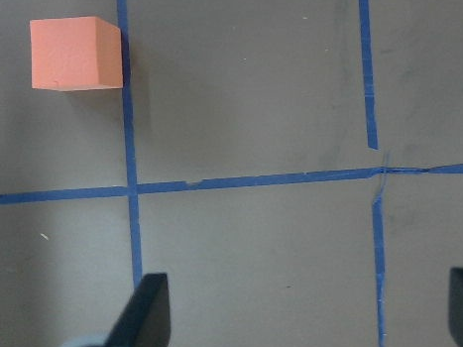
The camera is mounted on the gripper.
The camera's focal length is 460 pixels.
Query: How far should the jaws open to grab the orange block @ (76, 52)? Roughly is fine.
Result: 8 centimeters
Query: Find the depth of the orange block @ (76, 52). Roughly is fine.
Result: 41 centimeters
